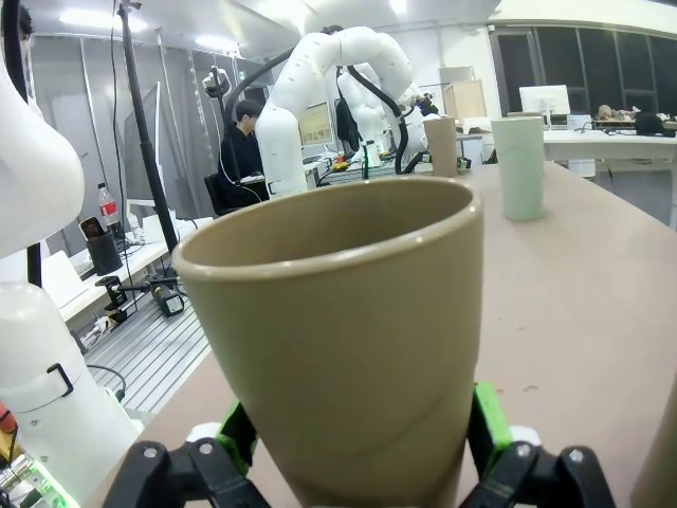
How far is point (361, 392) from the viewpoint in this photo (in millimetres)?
72

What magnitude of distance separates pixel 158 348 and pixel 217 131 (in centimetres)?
536.7

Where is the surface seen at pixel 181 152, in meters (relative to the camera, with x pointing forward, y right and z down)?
(4.695, -2.112, -1.556)

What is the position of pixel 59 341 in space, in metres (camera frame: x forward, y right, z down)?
(0.304, -0.279, 0.074)

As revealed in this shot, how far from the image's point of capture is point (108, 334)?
780mm

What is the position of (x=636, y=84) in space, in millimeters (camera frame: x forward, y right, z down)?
(4234, 4906, -3001)

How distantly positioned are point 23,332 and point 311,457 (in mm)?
339

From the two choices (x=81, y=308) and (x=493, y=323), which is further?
(x=81, y=308)

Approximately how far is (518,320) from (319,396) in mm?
293

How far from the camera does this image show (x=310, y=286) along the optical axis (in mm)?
62

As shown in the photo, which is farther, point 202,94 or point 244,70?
point 244,70

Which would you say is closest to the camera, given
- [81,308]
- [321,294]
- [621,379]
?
[321,294]

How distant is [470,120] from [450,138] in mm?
1595

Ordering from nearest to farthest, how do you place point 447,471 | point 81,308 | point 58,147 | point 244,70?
point 447,471 < point 58,147 < point 81,308 < point 244,70

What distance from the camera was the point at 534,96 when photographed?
14.201 feet

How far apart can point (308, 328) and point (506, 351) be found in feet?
0.85

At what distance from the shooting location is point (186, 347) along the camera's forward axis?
67.2 centimetres

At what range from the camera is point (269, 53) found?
221.14 inches

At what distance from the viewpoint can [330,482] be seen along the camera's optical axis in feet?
0.29

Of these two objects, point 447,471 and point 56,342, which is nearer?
point 447,471

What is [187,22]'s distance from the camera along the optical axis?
3.79 m

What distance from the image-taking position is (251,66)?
566.0 cm

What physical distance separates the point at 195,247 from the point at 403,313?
5.4 cm
